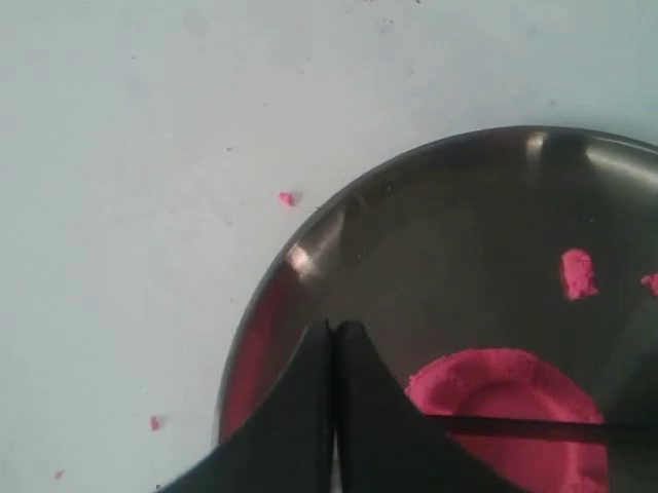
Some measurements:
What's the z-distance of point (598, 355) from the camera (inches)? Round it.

Roughly 8 inches.

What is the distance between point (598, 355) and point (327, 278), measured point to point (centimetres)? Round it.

Roughly 12 centimetres.

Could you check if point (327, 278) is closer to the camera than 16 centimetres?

No.

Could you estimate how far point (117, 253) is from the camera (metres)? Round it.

Roughly 0.24 metres.

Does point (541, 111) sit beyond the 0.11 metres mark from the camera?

Yes.

